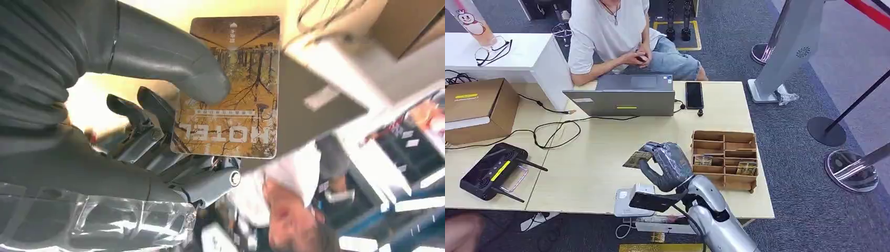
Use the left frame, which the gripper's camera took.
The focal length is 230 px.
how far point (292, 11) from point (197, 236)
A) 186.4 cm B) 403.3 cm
A) 186.4 cm
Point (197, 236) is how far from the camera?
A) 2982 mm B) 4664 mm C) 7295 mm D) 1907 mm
D) 1907 mm
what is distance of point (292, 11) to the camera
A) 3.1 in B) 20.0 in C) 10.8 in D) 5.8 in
B) 20.0 in
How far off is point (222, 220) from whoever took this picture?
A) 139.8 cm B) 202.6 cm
B) 202.6 cm
